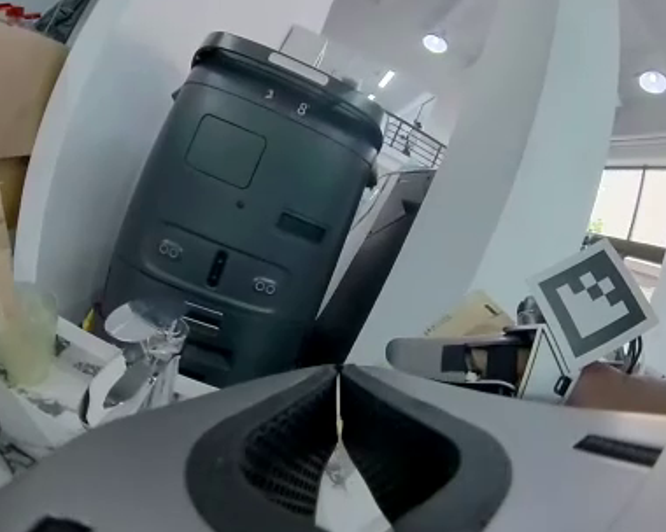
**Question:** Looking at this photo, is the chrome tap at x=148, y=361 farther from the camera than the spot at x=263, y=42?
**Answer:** no

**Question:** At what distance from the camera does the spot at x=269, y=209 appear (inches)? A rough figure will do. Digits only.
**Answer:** 22

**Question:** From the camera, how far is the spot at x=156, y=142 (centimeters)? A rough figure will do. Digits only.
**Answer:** 51

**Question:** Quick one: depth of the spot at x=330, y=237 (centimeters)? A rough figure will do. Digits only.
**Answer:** 63

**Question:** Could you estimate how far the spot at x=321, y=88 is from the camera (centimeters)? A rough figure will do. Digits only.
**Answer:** 46

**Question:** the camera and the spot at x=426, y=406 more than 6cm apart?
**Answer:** yes

